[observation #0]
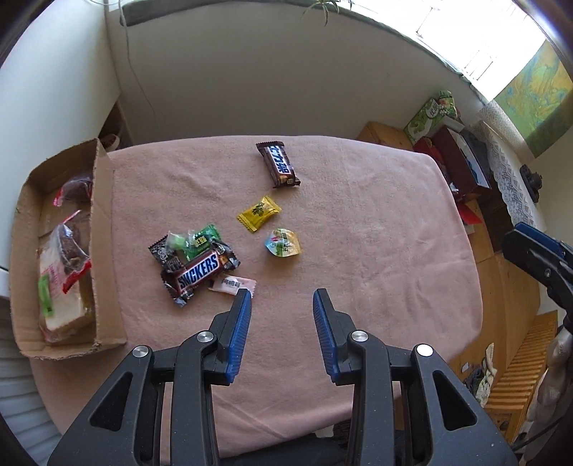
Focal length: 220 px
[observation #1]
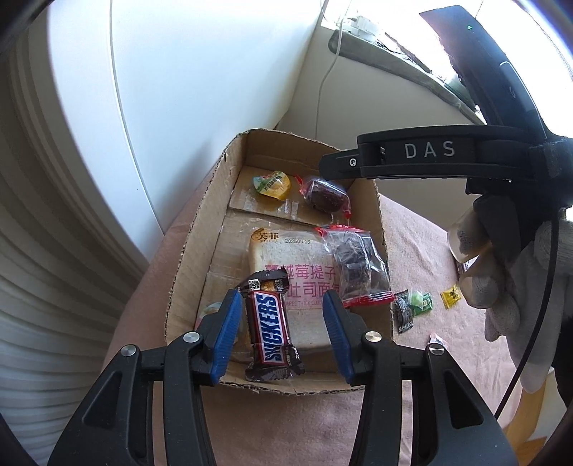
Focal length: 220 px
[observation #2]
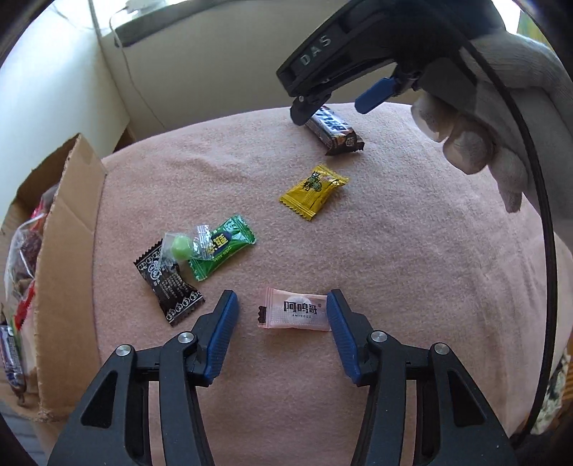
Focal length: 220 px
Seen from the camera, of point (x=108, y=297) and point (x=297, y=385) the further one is point (x=108, y=297).
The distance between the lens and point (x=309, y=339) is 11.2 cm.
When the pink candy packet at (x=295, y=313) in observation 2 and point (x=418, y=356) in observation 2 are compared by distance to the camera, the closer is point (x=418, y=356) in observation 2.
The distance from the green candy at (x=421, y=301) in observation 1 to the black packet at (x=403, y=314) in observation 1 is 3.3 cm.
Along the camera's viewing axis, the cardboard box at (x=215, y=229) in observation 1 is 21.9 cm out.
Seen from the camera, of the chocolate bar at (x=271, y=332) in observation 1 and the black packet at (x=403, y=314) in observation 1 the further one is the black packet.
